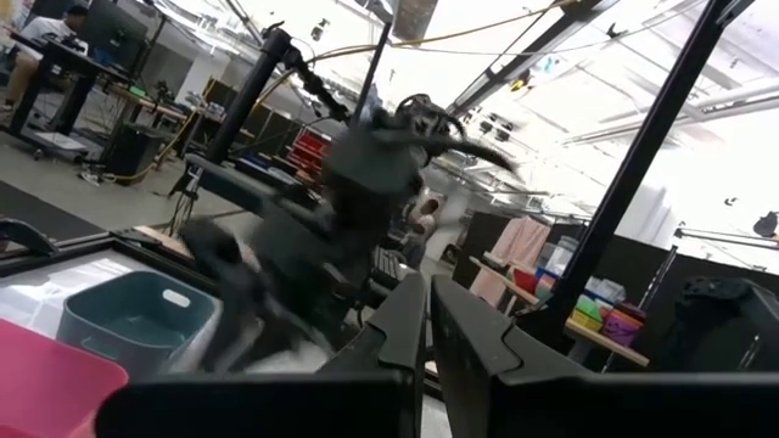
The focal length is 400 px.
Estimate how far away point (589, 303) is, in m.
2.27
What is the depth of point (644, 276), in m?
2.72
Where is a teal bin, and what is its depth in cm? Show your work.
Position in the image: (134, 320)
Edges: (83, 291), (187, 347)
Size in pixels = sqrt((187 - 83)^2 + (347 - 291)^2) = 118 px
Real size ≈ 12.3 cm
Distance = focal length * real size / size in pixels = 400 * 12.3 / 118 = 41.7 cm
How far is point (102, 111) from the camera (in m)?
3.96
